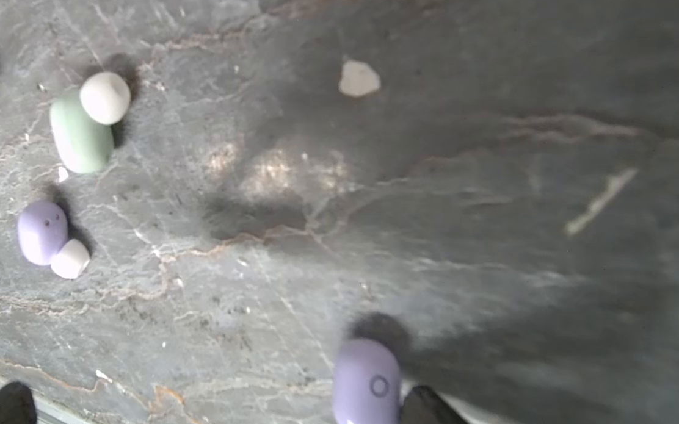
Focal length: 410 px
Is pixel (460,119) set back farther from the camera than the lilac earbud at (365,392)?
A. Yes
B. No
B.
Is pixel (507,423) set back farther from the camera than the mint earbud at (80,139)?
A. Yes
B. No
A.
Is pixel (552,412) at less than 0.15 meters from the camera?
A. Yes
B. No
A.
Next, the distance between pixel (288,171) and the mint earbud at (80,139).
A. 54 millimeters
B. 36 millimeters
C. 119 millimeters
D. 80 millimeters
A.
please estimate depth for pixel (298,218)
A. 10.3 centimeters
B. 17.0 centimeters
A.
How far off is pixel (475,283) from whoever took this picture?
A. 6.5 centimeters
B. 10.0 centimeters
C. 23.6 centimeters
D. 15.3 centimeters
B.
